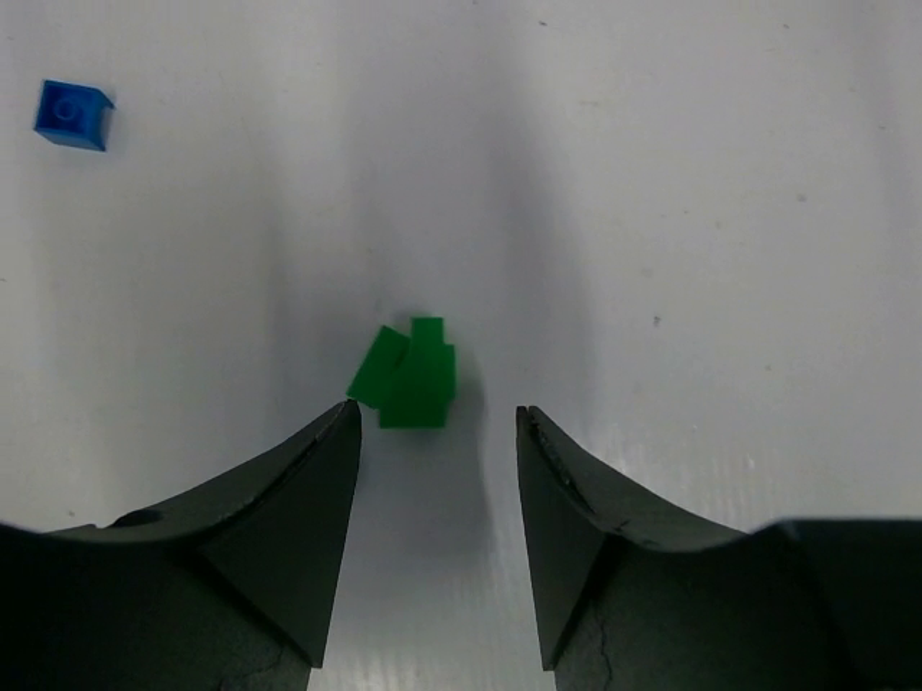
Comparing the small green lego at (406, 377) with the blue lego at (72, 117), which is smaller in real life?
(A) the blue lego
(B) the small green lego
=> A
What is the camera-frame offset (left/right, up/down, forward/back) of the small green lego at (406, 377) relative to the blue lego at (72, 117)?
(A) right by 9.8 cm; down by 7.6 cm; forward by 0.0 cm
(B) left by 9.8 cm; up by 7.6 cm; forward by 0.0 cm
(C) left by 9.8 cm; down by 7.6 cm; forward by 0.0 cm
(D) right by 9.8 cm; up by 7.6 cm; forward by 0.0 cm
=> A
